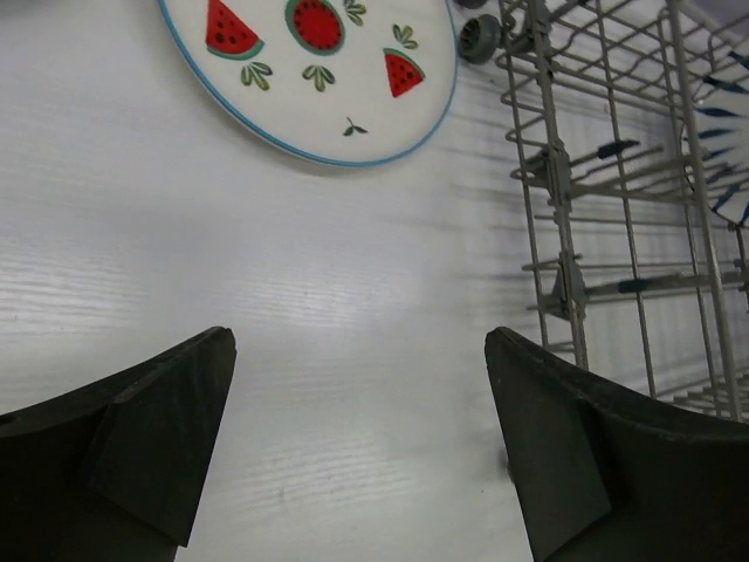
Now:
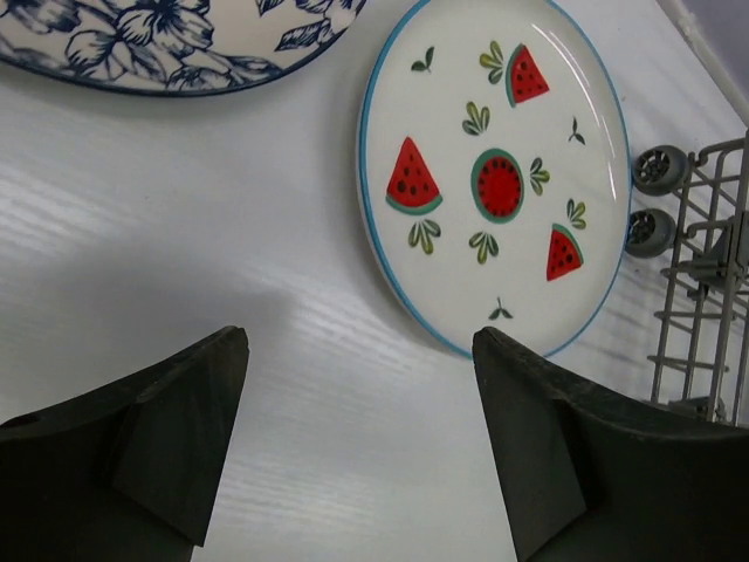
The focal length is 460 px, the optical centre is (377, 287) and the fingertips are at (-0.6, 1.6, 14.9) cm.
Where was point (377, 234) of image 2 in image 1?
[207, 80]
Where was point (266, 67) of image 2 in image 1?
out of view
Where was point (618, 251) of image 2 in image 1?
[452, 60]
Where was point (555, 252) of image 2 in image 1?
[394, 72]
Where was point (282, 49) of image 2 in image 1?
out of view
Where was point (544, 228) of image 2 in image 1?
[376, 54]
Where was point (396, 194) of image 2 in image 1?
[216, 44]
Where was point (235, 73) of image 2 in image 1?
out of view
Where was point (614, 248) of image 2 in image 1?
[449, 59]
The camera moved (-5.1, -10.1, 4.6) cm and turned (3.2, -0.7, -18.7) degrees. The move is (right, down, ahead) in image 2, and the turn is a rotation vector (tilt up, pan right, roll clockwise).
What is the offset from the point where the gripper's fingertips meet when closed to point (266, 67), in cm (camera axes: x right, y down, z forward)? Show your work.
Match in image 1: out of view, so can't triangulate
Estimated depth ~ 17.3 cm
Right of the camera = (x - centre x) * depth / focal length = (266 - 377) * 17.3 / 460 = -4.2 cm
Down from the camera = (y - centre y) * depth / focal length = (67 - 287) * 17.3 / 460 = -8.3 cm
From the fingertips = (right, down, depth) - fingertips = (-4.2, -8.3, 17.3) - (-0.6, 1.6, 14.9) = (-3.6, -9.9, 2.4) cm
Between the fingers? no
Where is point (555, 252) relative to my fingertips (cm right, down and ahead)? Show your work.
Match in image 1: (394, 72)
Lens distortion: small
Corrected for the turn = (394, 72) rotated by (-3.2, 0.7, 18.7) degrees = (462, 119)
Shift in y = 119 - 252 = -133 px
Pixels from centre = 119 - 287 = -168 px
Depth = (focal length * move down - pixels from centre * move ahead) / shift = (460 * (-10.1) - (-168) * 4.6) / (-133) = (-4646 - (-772.8)) / (-133) = -3873.2 / (-133) = 29.1 cm
Right of the camera = (x - centre x) * depth / focal length = (555 - 377) * 29.1 / 460 = 11.3 cm
Down from the camera = (y - centre y) * depth / focal length = (252 - 287) * 29.1 / 460 = -2.2 cm
From the fingertips = (right, down, depth) - fingertips = (11.3, -2.2, 29.1) - (-0.6, 1.6, 14.9) = (11.9, -3.8, 14.2) cm
Between the fingers? no
